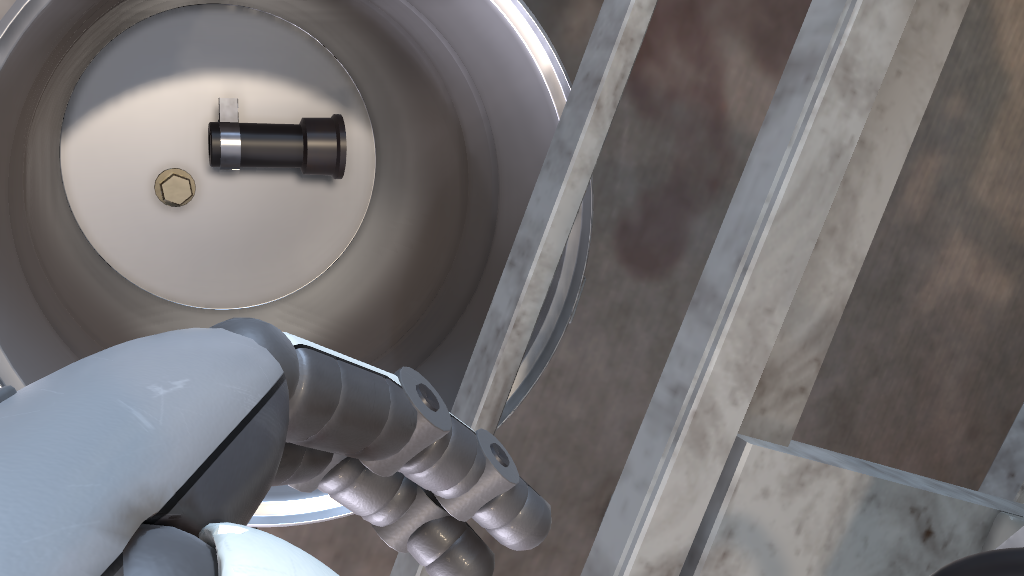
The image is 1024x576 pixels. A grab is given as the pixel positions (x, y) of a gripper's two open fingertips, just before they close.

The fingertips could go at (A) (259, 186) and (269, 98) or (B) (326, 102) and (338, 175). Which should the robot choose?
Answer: A

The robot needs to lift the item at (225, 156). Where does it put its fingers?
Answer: [[270, 181], [274, 105]]

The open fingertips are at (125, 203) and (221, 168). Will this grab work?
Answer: No

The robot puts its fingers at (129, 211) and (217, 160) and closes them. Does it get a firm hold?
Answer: No

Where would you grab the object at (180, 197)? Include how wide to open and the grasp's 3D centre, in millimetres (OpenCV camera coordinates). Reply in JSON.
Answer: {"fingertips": [[154, 145], [193, 226]], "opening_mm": 58, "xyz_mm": [-222, -67, 609]}

